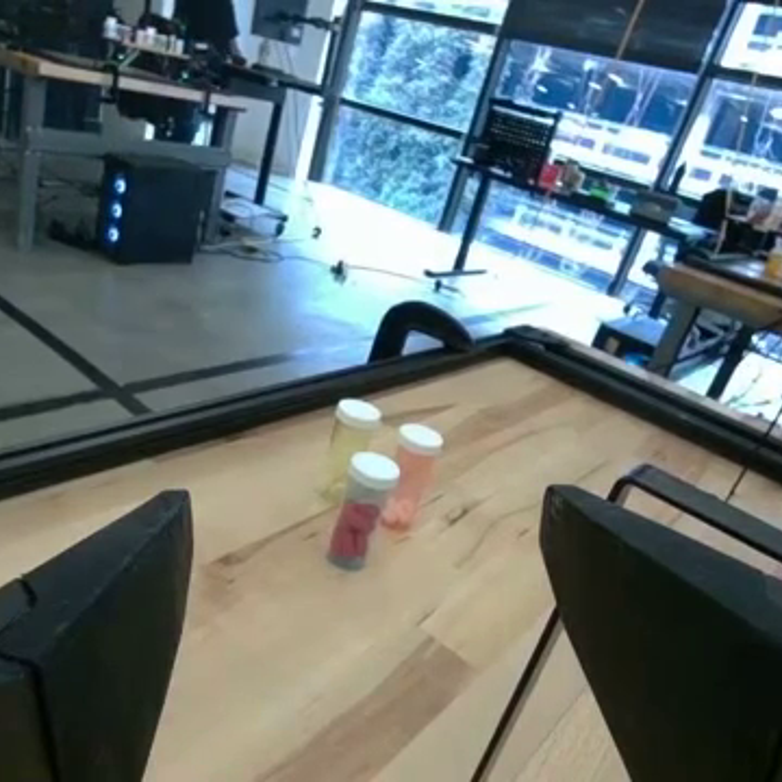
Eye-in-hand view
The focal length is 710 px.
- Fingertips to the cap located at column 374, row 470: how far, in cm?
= 26.0
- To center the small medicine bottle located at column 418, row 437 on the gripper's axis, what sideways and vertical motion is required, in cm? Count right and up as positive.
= (5.9, -11.3)
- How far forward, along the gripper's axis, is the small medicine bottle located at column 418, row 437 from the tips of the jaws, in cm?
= 29.4
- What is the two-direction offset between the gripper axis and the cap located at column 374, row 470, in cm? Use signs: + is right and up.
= (2.7, -10.6)
